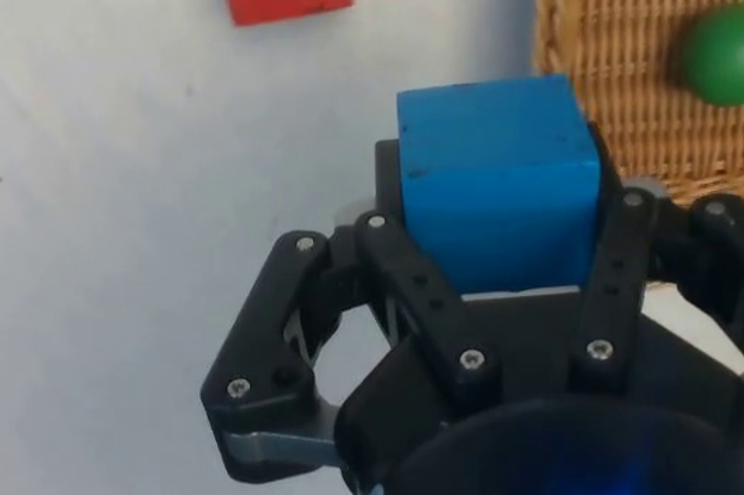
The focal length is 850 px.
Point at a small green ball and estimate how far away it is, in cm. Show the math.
Location: (736, 52)
Opposite edges: (736, 4), (736, 104)
Span in the image = 104 - 4 = 100 px
Real span ≈ 4.1 cm
Depth = focal length · real span / span in the image = 850 · 4.1 / 100 = 34.8 cm
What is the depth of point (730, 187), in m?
0.432
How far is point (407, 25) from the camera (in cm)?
39.7
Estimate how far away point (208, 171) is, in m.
0.440
